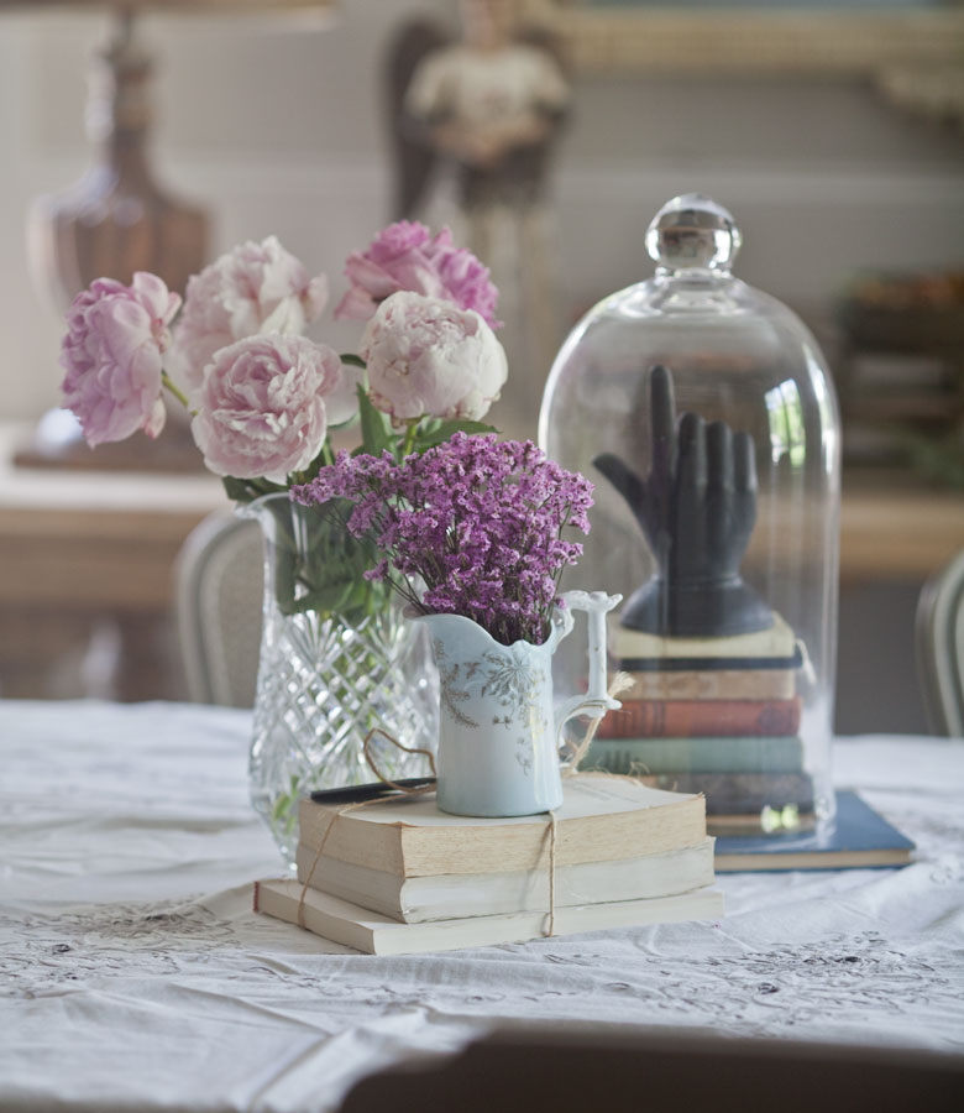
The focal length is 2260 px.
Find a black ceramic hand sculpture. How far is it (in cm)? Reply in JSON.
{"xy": [692, 523], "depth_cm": 134.6}
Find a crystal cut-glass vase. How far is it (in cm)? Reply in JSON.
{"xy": [330, 672], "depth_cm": 128.6}
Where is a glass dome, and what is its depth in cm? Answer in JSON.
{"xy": [707, 526], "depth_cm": 134.5}
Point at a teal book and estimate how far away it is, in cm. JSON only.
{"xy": [697, 754], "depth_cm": 133.8}
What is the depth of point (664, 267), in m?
1.393
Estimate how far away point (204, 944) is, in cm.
116.4
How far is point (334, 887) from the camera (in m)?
1.184
